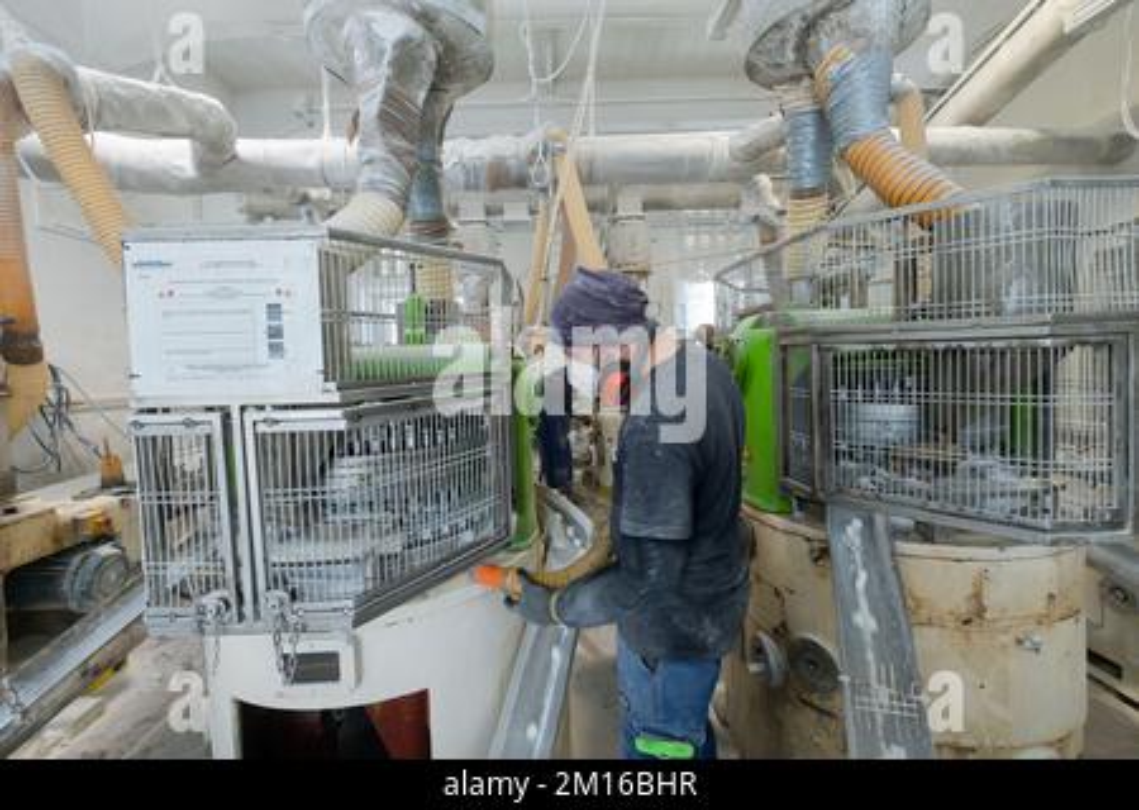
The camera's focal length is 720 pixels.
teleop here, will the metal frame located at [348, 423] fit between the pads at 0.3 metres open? no
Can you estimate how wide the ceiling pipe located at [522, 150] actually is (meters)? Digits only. 0.26
